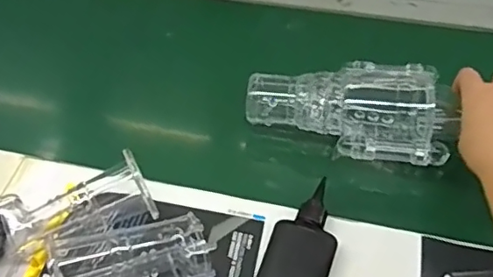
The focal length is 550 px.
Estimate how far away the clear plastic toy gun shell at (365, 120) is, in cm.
55.2
